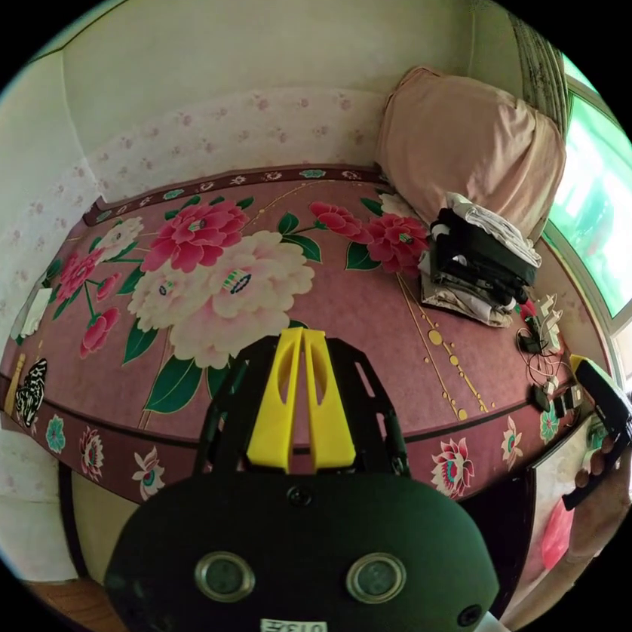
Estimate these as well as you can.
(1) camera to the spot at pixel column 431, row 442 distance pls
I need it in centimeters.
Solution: 45.0 centimeters
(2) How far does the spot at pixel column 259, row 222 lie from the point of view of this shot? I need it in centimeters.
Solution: 94.6 centimeters
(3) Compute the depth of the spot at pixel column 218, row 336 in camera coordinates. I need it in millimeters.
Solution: 595 millimeters
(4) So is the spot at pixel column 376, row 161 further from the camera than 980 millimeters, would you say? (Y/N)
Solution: Y
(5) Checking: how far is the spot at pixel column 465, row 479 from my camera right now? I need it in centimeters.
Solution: 38.9 centimeters
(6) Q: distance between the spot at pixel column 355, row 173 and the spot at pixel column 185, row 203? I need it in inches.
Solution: 45.7 inches
